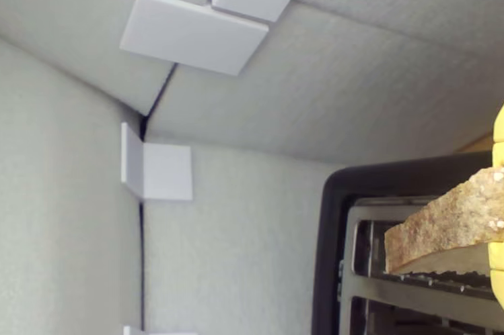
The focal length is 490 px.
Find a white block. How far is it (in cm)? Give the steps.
Position in the image: (179, 31)
Edges: (129, 18), (254, 50)
Size in the image = √((254 - 129)² + (50 - 18)²) = 129 px
Actual size ≈ 12.1 cm
Depth = focal length · actual size / size in the image = 490 · 12.1 / 129 = 46.0 cm
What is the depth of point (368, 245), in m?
0.49
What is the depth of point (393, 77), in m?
0.53
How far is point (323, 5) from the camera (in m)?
0.44
